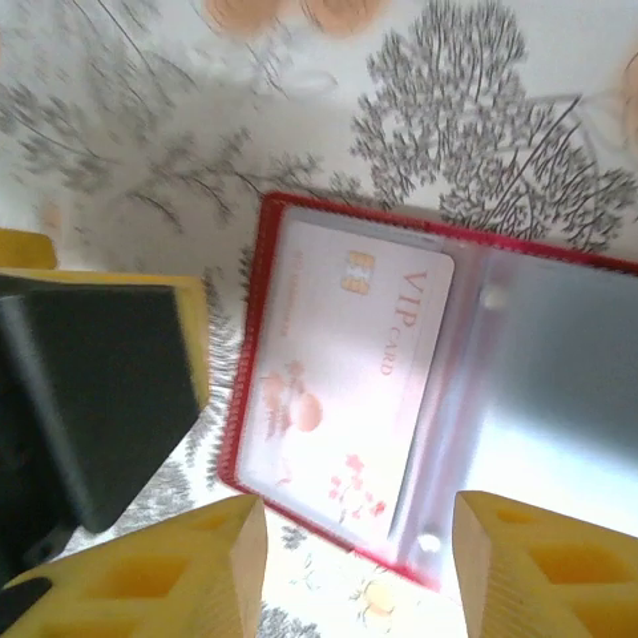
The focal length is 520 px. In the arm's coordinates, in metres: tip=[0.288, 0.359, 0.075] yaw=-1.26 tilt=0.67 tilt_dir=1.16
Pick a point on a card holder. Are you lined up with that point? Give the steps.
Card holder: pixel (593, 386)
Spot straight below the gripper: (467, 440)
Offset right in the image ≈ 0.032 m
Offset up in the image ≈ 0.017 m
Image right, in the arm's axes = (cos(yaw), sin(yaw)) = (cos(-1.26), sin(-1.26)) = (0.306, -0.952)
Image up, in the arm's axes = (-sin(yaw), cos(yaw)) = (0.952, 0.306)
Move = offset right × image right + offset up × image up = 0.032 × (0.306, -0.952) + 0.017 × (0.952, 0.306) = (0.026, -0.025) m
Goal = tip + move = (0.288, 0.359) + (0.026, -0.025) = (0.314, 0.334) m
Distance to move = √(0.026² + (-0.025)²) = 0.036 m
Lined up (within 0.02 m)? 0.036 ≥ 0.02, so no
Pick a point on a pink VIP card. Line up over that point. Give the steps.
Pink VIP card: pixel (356, 302)
Spot straight below the gripper: (467, 440)
Offset right in the image ≈ -0.035 m
Offset up in the image ≈ 0.039 m
Image right, in the arm's axes = (cos(yaw), sin(yaw)) = (cos(-1.26), sin(-1.26)) = (0.306, -0.952)
Image up, in the arm's axes = (-sin(yaw), cos(yaw)) = (0.952, 0.306)
Move = offset right × image right + offset up × image up = -0.035 × (0.306, -0.952) + 0.039 × (0.952, 0.306) = (0.026, 0.045) m
Goal = tip + move = (0.288, 0.359) + (0.026, 0.045) = (0.314, 0.404) m
Distance to move = √(0.026² + 0.045²) = 0.052 m
Already lined up (within 0.02 m)? 0.052 ≥ 0.02, so no
